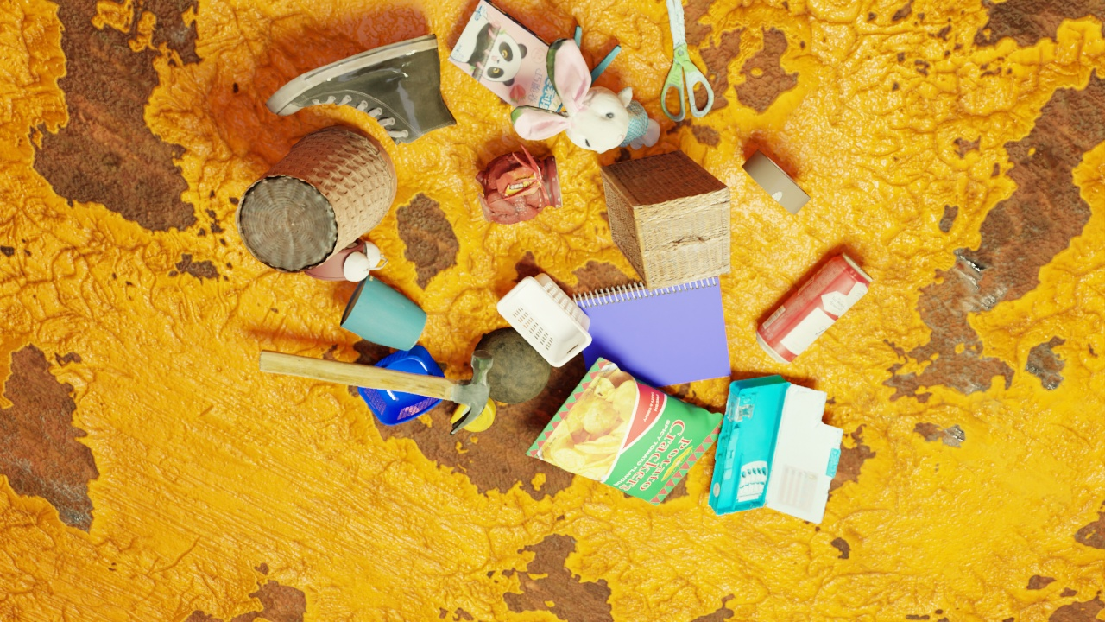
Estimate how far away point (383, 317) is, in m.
1.103
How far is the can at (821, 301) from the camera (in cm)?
110.6
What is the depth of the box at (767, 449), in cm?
120.2
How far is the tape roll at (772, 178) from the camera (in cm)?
102.2
